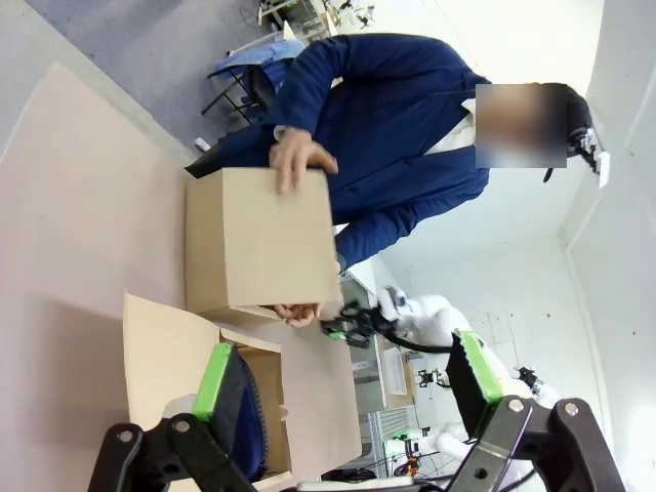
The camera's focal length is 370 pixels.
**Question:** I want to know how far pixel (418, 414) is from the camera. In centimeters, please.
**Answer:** 303.4 centimeters, roughly.

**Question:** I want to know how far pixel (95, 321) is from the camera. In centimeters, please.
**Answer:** 39.6 centimeters, roughly.

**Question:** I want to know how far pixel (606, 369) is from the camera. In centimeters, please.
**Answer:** 267.3 centimeters, roughly.

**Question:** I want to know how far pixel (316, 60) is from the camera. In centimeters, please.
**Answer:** 68.2 centimeters, roughly.

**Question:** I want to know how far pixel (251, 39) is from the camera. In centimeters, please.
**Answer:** 307.5 centimeters, roughly.

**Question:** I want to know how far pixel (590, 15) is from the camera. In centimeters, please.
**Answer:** 213.7 centimeters, roughly.

